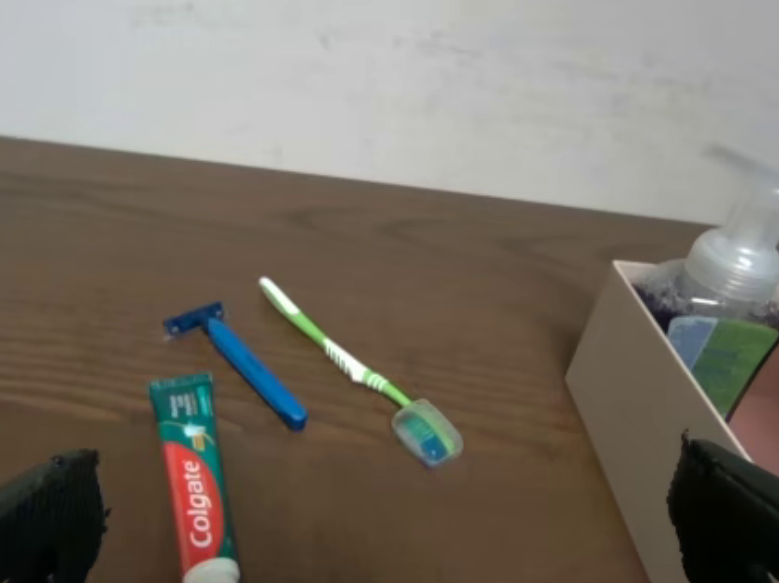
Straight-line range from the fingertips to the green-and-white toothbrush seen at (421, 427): 9.2 inches.
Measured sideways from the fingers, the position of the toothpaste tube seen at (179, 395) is 4.1 inches left.
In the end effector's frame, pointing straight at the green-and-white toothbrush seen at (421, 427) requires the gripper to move down.
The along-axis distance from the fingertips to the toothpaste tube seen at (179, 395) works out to 7.3 inches.
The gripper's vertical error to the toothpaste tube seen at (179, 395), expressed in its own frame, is 5.1 inches down.
